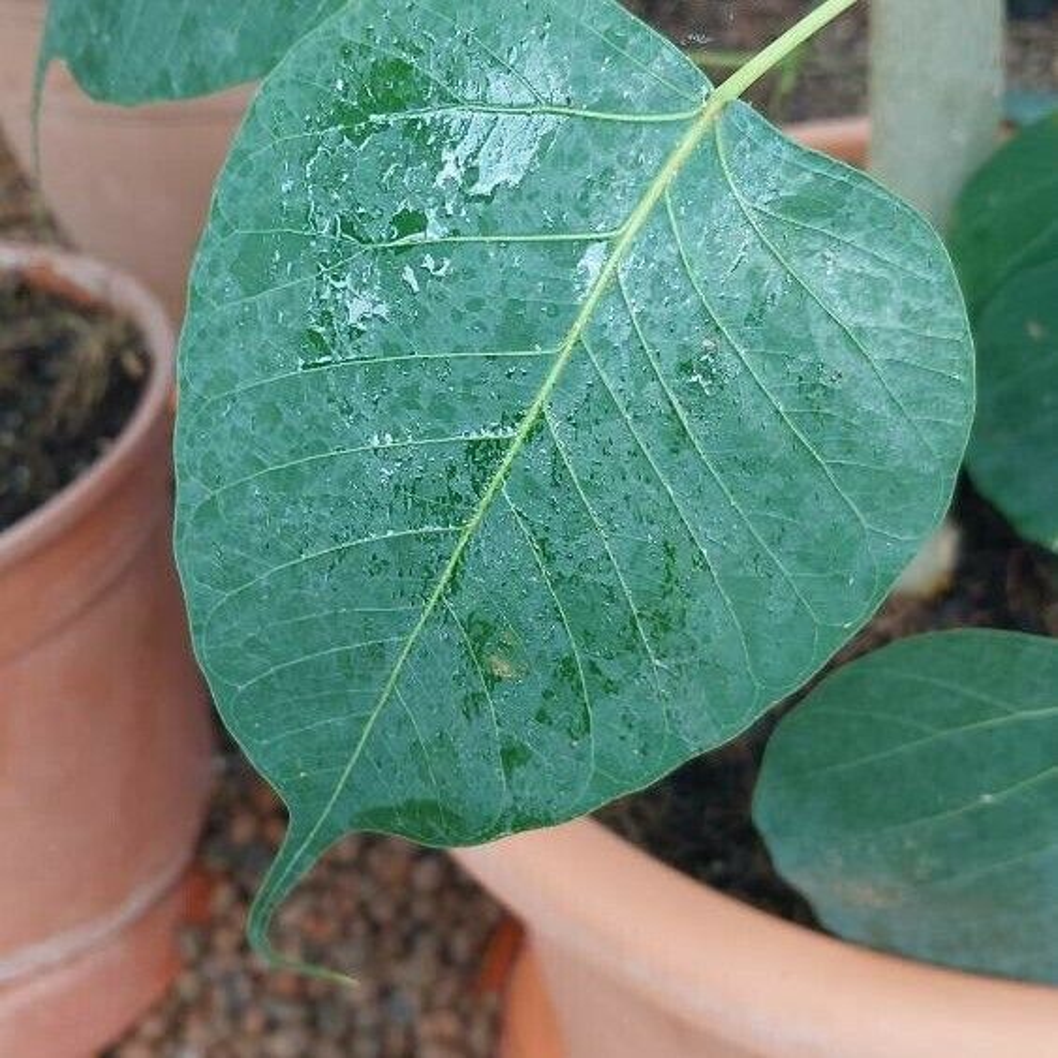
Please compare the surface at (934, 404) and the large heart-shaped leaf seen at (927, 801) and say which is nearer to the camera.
The surface at (934, 404)
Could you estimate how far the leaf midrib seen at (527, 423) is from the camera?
Approx. 359 mm
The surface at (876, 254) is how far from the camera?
Approx. 355 mm
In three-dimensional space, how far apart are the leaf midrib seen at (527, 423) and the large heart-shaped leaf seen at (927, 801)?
Approx. 133 mm
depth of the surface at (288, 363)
Approx. 357 mm
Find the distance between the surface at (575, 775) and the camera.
Approx. 363 mm
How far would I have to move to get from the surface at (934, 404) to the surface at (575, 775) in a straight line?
Approx. 86 mm
